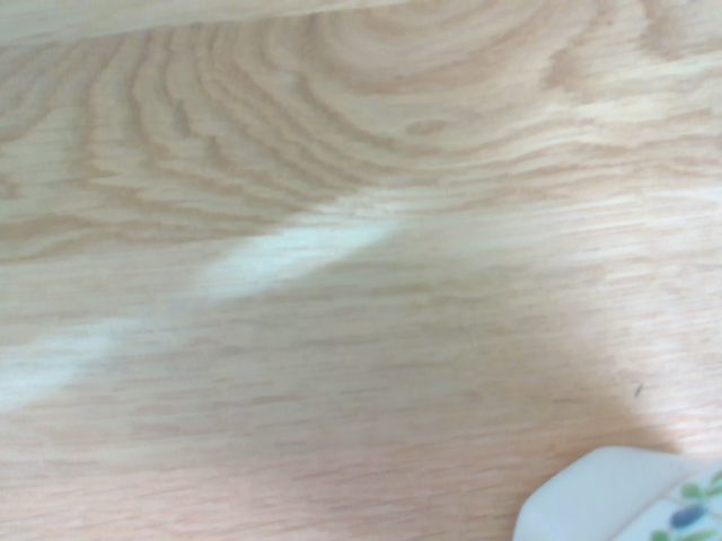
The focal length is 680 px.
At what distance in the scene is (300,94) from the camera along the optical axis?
175mm

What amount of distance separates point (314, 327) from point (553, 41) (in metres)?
0.096

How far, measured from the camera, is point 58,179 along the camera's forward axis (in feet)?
0.563

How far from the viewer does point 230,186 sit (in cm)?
17.3

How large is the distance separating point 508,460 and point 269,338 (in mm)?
67

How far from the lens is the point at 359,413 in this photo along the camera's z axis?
17.2 cm

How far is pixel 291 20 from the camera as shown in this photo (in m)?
0.176

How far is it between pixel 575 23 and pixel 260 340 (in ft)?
0.378

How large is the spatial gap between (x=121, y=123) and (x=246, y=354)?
0.066 meters

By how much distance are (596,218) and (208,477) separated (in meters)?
0.117

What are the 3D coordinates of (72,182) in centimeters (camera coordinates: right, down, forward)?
(-7.2, -2.0, 17.2)

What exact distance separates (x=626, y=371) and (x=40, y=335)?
0.480 feet

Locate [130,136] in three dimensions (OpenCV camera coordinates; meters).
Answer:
(-0.058, -0.032, 0.173)

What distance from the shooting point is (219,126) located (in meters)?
0.174

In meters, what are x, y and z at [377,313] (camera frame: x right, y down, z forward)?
(0.004, 0.013, 0.173)

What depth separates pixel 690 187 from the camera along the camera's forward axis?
177 mm

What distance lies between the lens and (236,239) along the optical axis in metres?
0.172

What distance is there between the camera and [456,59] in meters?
0.177
